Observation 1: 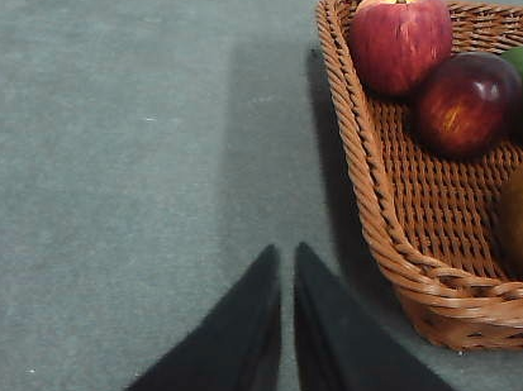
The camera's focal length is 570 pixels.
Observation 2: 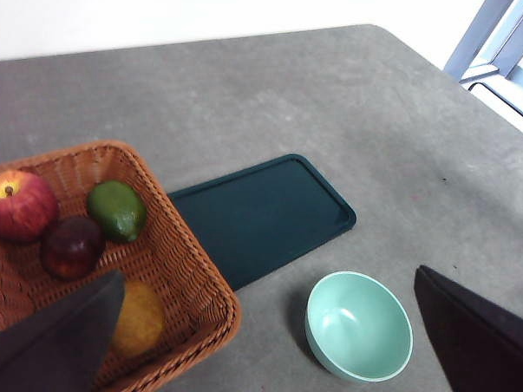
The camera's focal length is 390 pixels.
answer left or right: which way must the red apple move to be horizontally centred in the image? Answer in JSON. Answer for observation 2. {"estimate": "right"}
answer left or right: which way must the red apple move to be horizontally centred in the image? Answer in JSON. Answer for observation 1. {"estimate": "left"}
